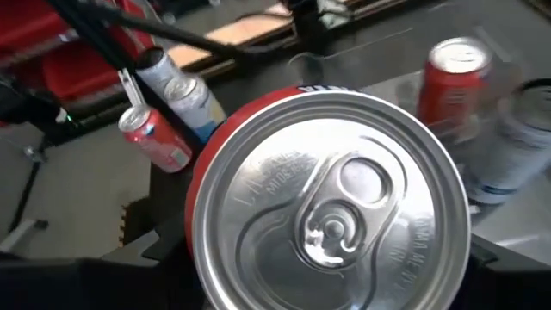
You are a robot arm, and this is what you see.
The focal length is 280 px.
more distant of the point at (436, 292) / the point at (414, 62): The point at (414, 62).
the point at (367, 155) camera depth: 6.4 cm.
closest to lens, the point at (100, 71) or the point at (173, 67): The point at (173, 67).
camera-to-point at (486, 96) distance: 41.3 cm.
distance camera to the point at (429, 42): 49.5 cm.
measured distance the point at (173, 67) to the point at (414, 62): 40.7 cm.
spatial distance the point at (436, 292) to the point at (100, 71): 176.6 cm.
